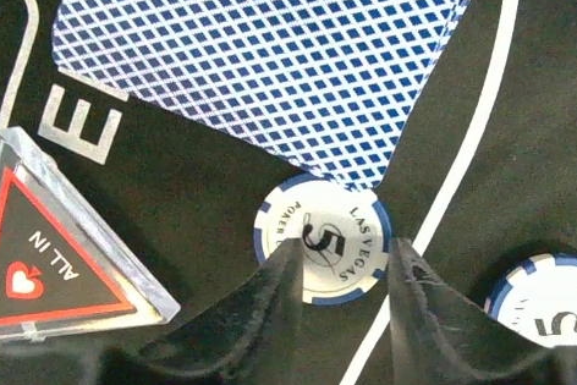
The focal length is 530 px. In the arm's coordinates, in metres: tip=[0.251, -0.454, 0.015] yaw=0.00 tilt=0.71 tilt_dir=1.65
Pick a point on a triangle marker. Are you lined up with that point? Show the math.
Triangle marker: at (58, 281)
Where the gripper would land, going straight down: (346, 243)
Gap right in the picture ≈ -0.085 m
Gap up in the picture ≈ -0.011 m
Picture right, in the arm's axes = (cos(yaw), sin(yaw)) = (cos(0.00), sin(0.00)) = (1.000, 0.000)
Picture up, in the arm's axes = (-sin(yaw), cos(yaw)) = (0.000, 1.000)
Move = gap right · picture right + gap up · picture up = -0.085 · (1.000, 0.000) + (-0.011) · (0.000, 1.000) = (-0.085, -0.011) m
Target = tip + move = (0.251, -0.454) + (-0.085, -0.011) = (0.166, -0.465) m
Distance to move = √((-0.085)² + (-0.011)²) = 0.086 m
Lined up (within 0.02 m)? 0.086 ≥ 0.02, so no
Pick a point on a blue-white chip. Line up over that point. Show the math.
Blue-white chip: at (558, 298)
Where the gripper would land, going straight down: (346, 243)
Gap right in the picture ≈ 0.059 m
Gap up in the picture ≈ -0.014 m
Picture right, in the arm's axes = (cos(yaw), sin(yaw)) = (cos(0.00), sin(0.00)) = (1.000, 0.000)
Picture up, in the arm's axes = (-sin(yaw), cos(yaw)) = (0.000, 1.000)
Move = gap right · picture right + gap up · picture up = 0.059 · (1.000, 0.000) + (-0.014) · (0.000, 1.000) = (0.059, -0.014) m
Target = tip + move = (0.251, -0.454) + (0.059, -0.014) = (0.310, -0.468) m
Distance to move = √(0.059² + (-0.014)²) = 0.061 m
Lined up already (within 0.02 m)? 0.061 ≥ 0.02, so no
